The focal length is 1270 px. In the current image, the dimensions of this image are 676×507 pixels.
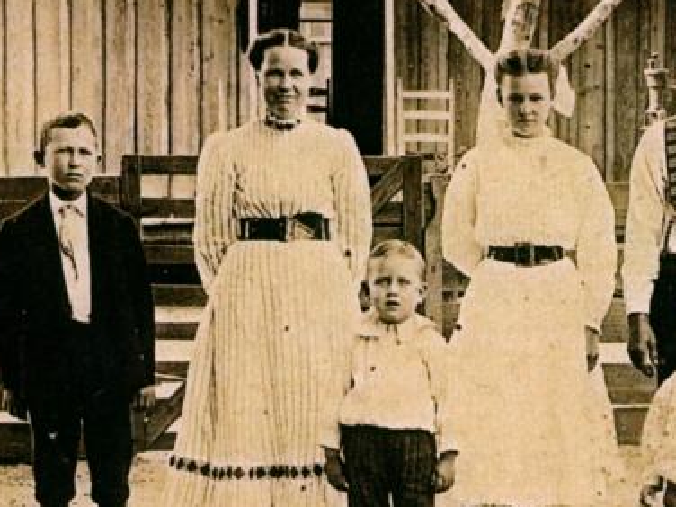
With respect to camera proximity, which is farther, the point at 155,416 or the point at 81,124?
the point at 155,416

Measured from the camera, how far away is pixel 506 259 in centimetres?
415

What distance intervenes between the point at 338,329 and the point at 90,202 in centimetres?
89

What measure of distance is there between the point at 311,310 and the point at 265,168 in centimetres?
47

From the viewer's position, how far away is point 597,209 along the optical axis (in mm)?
4134

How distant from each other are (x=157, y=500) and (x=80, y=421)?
3.77 feet

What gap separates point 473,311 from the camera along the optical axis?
4187 mm

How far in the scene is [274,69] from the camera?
402 cm

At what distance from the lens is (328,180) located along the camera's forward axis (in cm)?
411

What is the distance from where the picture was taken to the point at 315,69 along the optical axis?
420 cm

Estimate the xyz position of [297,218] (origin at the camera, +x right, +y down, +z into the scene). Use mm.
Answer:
(-127, -113, 4085)

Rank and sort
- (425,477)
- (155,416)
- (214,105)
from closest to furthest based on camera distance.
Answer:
(425,477) → (155,416) → (214,105)

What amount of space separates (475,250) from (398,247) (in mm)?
476

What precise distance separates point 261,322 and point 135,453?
5.64 ft

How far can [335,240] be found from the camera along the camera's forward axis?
4174 mm

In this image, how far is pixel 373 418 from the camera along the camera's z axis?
12.7ft

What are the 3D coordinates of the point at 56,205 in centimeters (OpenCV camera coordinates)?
(-88, -15, 411)

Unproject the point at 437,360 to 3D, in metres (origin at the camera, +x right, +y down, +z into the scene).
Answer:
(0.31, 0.33, 3.89)

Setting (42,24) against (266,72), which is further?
(42,24)

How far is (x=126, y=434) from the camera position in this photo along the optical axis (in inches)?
165

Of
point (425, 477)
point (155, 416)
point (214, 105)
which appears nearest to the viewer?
point (425, 477)

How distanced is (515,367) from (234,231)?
101 cm

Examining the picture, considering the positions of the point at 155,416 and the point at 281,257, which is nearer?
the point at 281,257
